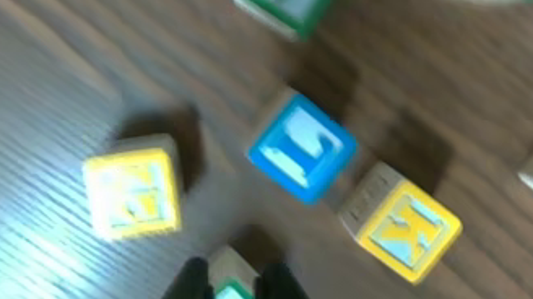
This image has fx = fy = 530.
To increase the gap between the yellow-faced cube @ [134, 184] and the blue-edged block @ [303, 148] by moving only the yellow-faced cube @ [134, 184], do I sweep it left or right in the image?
left

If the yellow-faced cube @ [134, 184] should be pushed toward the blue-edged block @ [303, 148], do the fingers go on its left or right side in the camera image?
left

